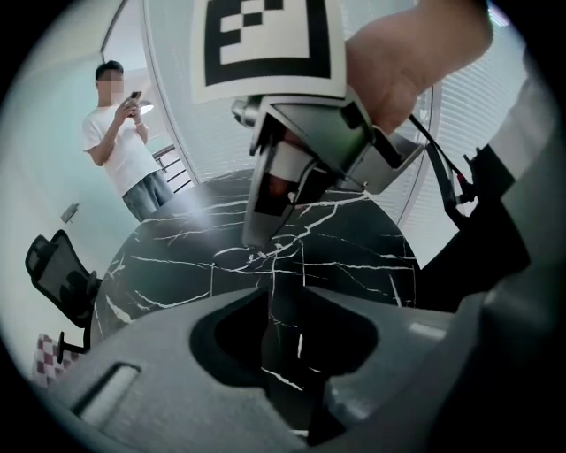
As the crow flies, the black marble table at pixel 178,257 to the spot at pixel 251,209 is 0.24 m.
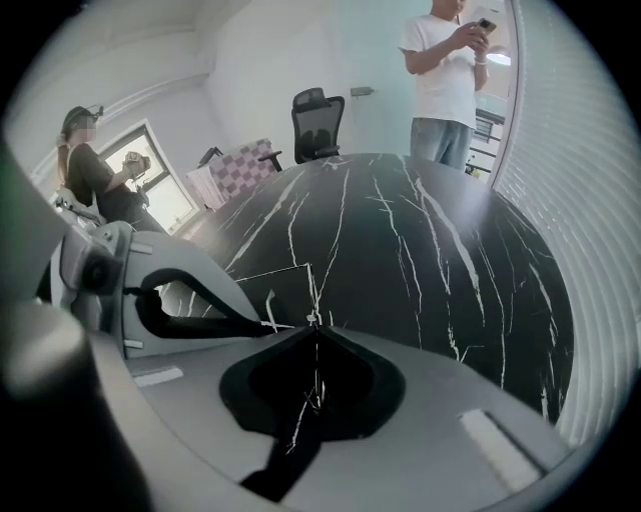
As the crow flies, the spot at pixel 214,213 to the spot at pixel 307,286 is 0.39 m.
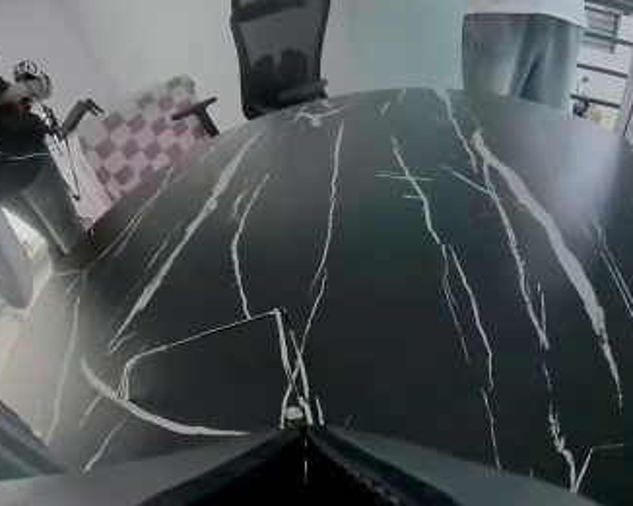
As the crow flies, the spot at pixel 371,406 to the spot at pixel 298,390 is 0.04 m.
